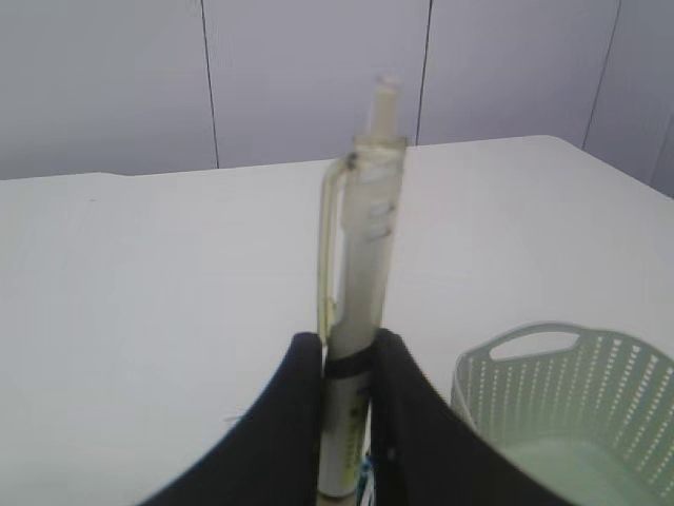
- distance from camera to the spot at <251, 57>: 34.3 inches
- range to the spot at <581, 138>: 42.5 inches
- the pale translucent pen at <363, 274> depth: 4.0 inches
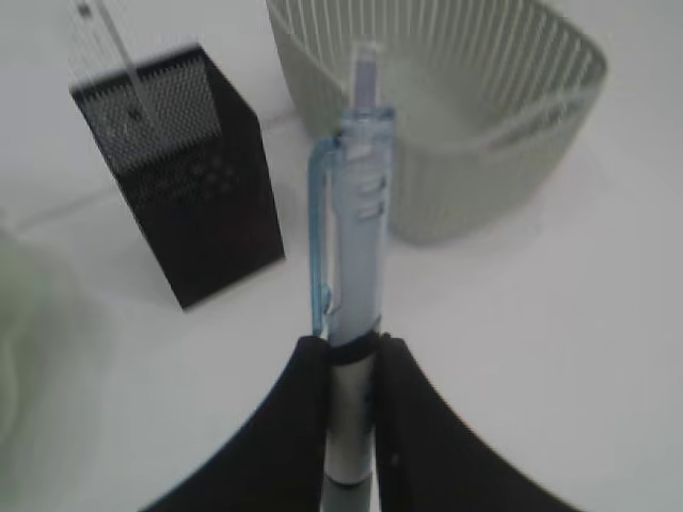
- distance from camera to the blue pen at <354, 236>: 3.8 inches
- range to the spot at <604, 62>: 12.0 inches
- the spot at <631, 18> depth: 20.1 inches
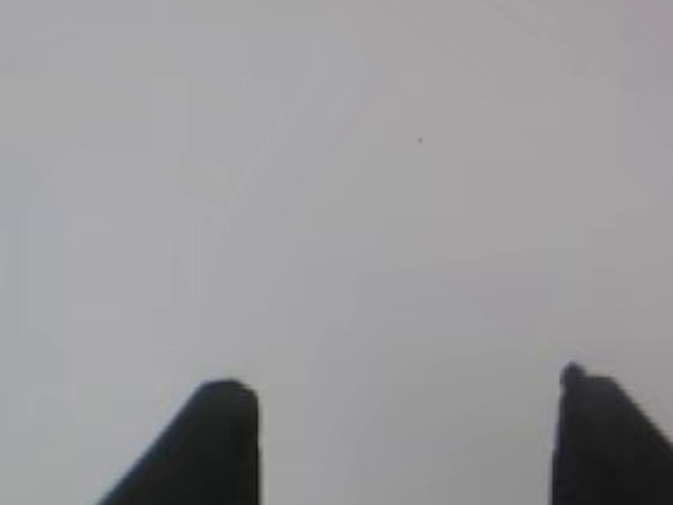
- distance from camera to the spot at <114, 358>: 14.8 inches
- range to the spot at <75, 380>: 14.7 inches
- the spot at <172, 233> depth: 15.2 inches
